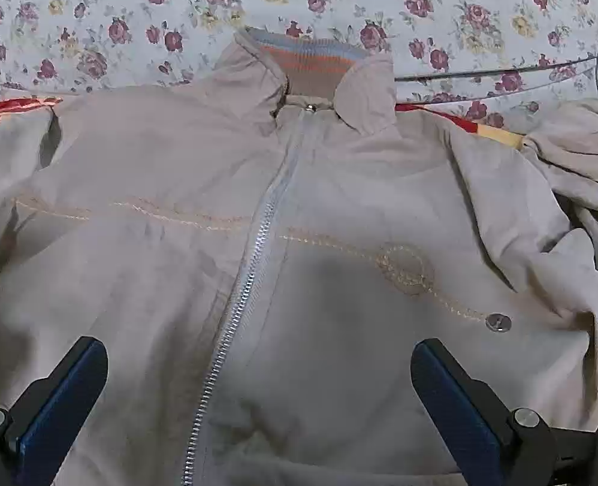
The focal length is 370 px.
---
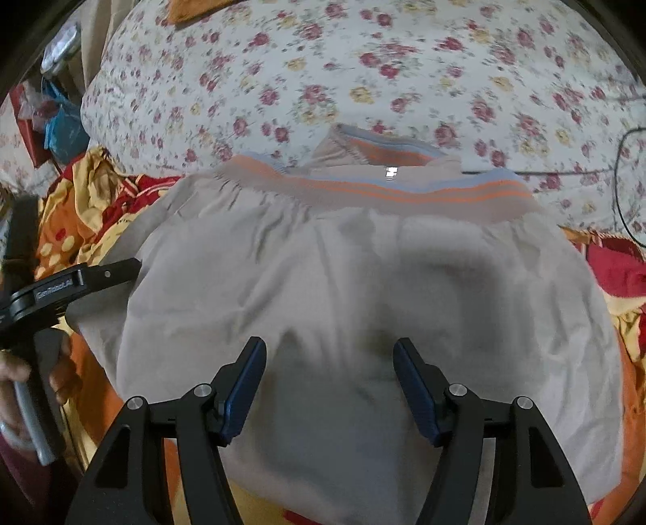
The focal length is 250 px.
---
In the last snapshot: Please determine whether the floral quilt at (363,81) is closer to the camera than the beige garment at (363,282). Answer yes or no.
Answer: no
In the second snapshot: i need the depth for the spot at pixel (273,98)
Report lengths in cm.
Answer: ~24.9 cm
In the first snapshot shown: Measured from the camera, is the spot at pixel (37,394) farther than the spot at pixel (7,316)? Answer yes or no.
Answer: no
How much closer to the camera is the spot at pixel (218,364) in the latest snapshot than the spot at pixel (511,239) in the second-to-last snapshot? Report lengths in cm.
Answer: 7.1 cm
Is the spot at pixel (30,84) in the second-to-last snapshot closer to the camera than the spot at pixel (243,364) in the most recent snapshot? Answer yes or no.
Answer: no
